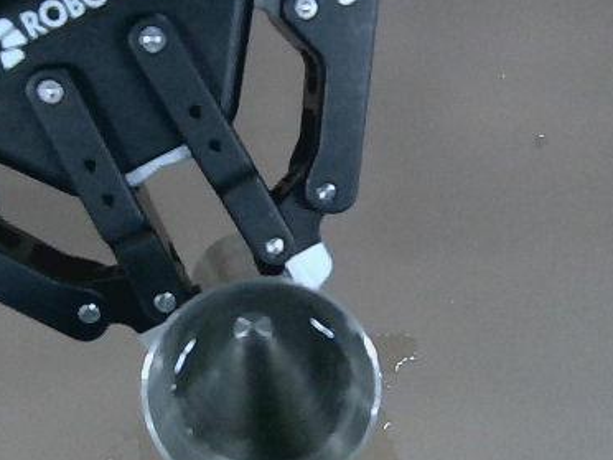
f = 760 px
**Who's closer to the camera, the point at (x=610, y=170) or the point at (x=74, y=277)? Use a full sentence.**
Comparing the point at (x=610, y=170) and the point at (x=74, y=277), the smaller distance from the camera belongs to the point at (x=74, y=277).

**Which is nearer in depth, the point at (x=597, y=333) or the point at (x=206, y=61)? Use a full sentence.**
Of the point at (x=206, y=61) and the point at (x=597, y=333), the one nearer the lens is the point at (x=206, y=61).

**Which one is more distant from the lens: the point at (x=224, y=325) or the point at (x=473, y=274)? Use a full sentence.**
Of the pair the point at (x=224, y=325) and the point at (x=473, y=274), the one farther out is the point at (x=473, y=274).

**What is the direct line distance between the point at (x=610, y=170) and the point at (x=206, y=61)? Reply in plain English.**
Straight-line distance, the point at (x=610, y=170) to the point at (x=206, y=61): 28.2 cm.

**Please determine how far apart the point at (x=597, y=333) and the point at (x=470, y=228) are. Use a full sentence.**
The vector from the point at (x=597, y=333) to the point at (x=470, y=228) has a length of 8.1 cm.

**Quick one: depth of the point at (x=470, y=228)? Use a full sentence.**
Looking through the camera, the point at (x=470, y=228) is about 37.5 cm away.

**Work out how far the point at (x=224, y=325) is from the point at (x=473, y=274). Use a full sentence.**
The distance of the point at (x=224, y=325) from the point at (x=473, y=274) is about 23.2 cm.

